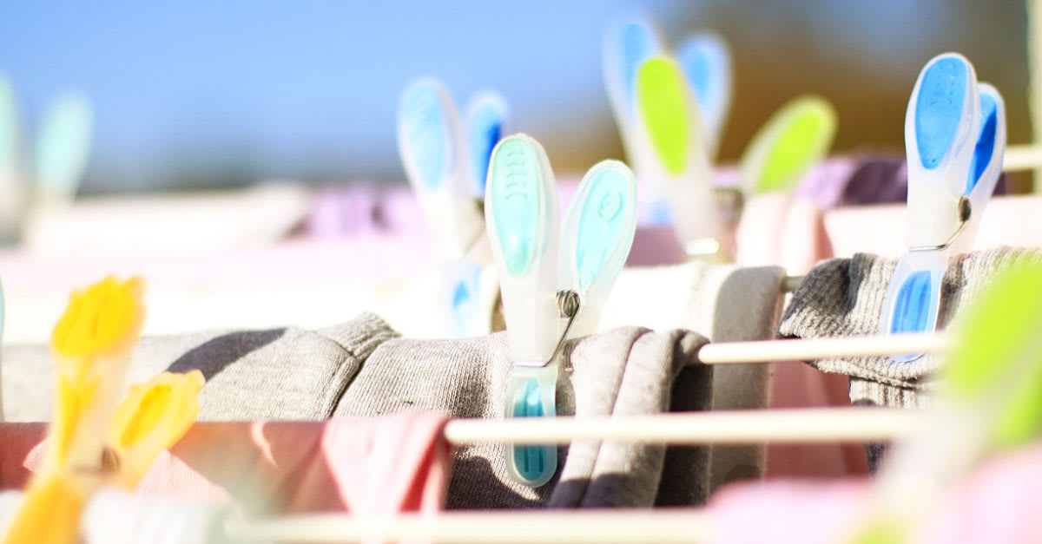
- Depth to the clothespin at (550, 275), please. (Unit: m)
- 0.347 m
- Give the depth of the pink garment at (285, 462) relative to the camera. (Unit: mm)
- 321 mm
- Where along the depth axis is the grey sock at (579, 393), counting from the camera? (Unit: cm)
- 33.9 cm
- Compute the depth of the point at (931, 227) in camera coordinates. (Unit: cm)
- 34.5 cm
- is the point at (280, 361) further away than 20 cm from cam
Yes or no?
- Yes
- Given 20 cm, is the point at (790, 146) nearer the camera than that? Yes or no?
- No
